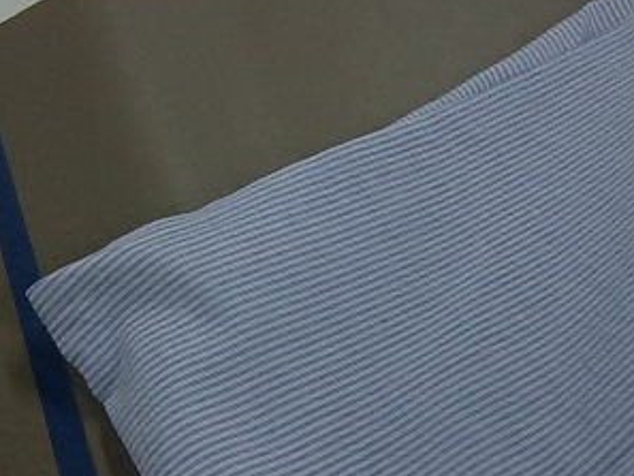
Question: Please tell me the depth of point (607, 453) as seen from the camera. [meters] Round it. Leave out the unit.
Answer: 0.29

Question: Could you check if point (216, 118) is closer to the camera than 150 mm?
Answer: No.

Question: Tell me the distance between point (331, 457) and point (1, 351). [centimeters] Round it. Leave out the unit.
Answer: 11

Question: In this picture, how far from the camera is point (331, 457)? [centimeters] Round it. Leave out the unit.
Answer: 28

